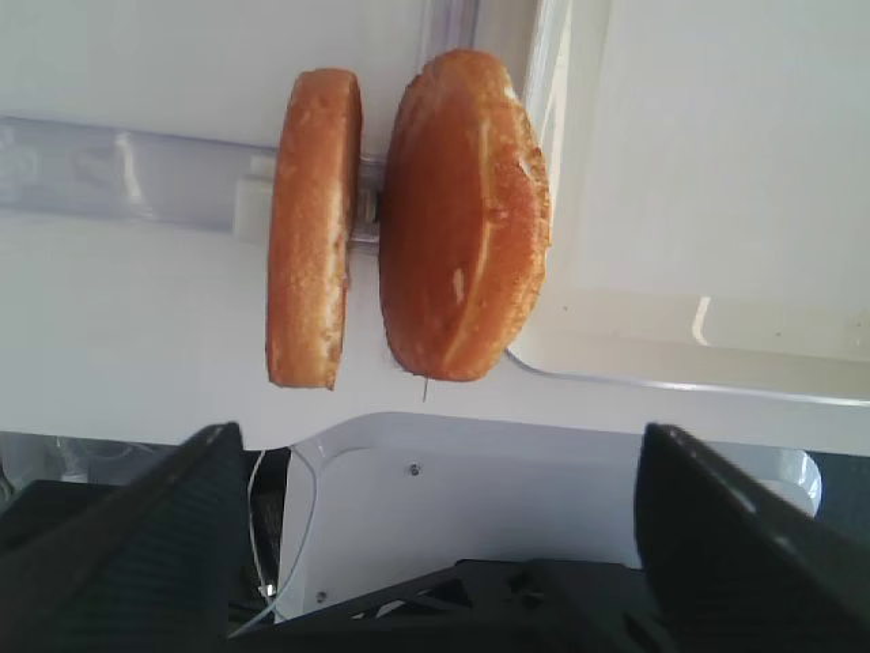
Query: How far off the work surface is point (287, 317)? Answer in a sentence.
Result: Its height is 10.0 cm.
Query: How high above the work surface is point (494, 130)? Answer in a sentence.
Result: Its height is 8.4 cm.
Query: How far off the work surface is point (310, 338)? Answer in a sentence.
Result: Its height is 9.8 cm.
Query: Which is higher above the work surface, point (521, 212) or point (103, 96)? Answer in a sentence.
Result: Point (521, 212) is higher.
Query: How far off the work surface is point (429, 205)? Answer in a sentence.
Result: It's 6.4 cm up.
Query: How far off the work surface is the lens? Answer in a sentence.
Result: It's 25.3 cm up.
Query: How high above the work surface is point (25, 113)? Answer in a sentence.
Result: Its height is 0.0 cm.
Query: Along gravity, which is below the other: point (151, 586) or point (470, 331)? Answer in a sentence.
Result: It's point (470, 331).
